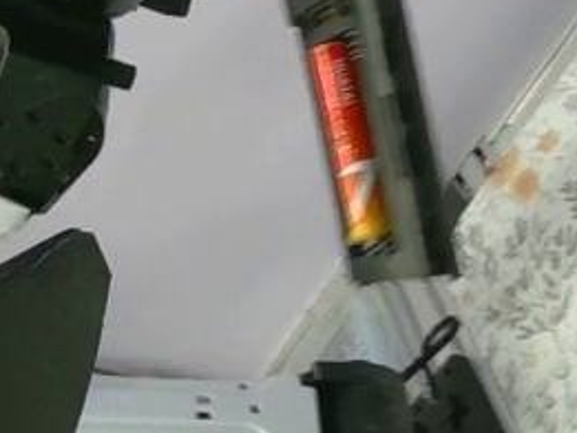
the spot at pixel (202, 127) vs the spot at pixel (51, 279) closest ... The spot at pixel (51, 279)
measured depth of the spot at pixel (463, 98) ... 839 mm
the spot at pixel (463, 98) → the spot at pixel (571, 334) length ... 284 mm
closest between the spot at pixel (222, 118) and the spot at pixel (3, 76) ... The spot at pixel (3, 76)
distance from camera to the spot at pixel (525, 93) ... 776 mm
